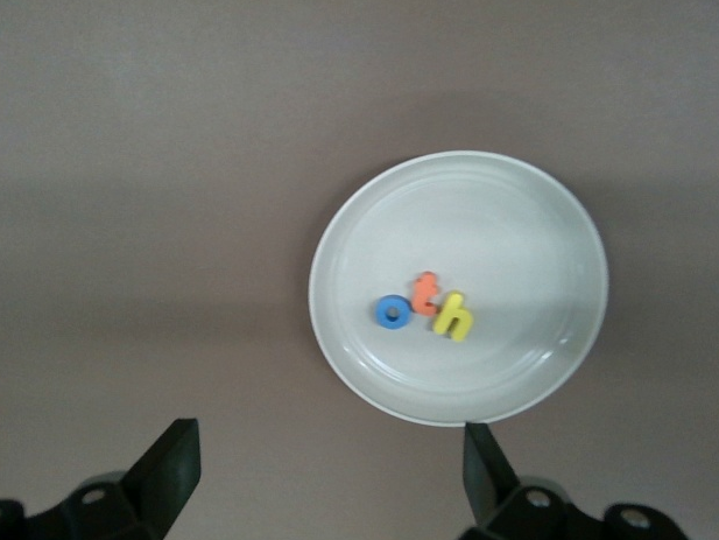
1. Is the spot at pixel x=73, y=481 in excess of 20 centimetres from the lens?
Yes
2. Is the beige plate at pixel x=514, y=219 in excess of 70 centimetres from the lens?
No
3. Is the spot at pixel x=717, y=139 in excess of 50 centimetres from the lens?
No
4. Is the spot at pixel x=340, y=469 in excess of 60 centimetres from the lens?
No
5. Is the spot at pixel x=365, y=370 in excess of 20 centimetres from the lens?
Yes
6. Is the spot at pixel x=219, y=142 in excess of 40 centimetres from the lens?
No
